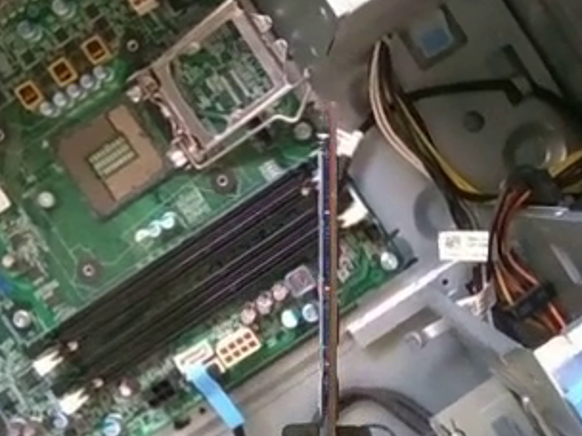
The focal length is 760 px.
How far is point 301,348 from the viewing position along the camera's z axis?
0.363 metres

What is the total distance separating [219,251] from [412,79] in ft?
0.399

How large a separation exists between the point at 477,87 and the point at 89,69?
18.1 cm

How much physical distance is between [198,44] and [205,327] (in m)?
0.129

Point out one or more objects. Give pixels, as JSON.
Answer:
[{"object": "ram", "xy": [326, 305]}]

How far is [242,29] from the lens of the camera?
326 millimetres

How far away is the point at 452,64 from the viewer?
0.359 metres

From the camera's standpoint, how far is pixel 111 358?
346mm

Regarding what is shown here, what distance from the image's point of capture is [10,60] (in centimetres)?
34.6

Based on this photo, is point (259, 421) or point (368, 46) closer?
point (368, 46)

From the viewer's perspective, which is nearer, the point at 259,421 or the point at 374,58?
the point at 374,58

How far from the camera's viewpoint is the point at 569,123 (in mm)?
361

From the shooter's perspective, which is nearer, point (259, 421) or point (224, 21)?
point (224, 21)

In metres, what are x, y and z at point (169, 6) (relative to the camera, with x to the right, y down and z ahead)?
(-0.056, -0.097, 0.346)

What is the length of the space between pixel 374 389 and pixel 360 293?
49 mm

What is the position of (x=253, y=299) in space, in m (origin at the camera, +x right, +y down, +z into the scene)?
(-0.017, 0.037, 0.349)

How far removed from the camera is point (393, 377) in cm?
36.8

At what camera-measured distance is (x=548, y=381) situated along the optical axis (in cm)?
21.5
